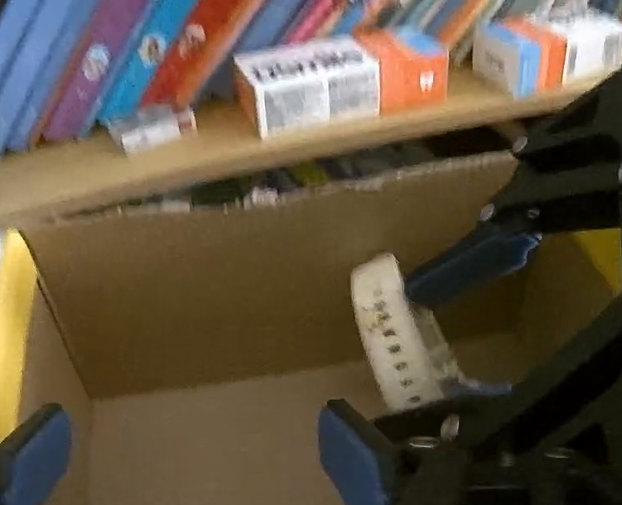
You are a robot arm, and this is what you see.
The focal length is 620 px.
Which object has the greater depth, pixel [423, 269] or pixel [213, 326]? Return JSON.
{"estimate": "pixel [213, 326]"}
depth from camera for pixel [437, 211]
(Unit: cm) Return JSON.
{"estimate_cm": 25.8}
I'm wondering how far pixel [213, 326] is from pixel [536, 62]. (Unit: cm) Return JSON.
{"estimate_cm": 32.3}
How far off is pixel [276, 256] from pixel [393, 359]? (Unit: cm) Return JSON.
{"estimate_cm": 6.6}
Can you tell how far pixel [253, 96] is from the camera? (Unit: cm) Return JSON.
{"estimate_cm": 39.7}
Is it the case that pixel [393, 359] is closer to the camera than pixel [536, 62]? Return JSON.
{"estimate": true}
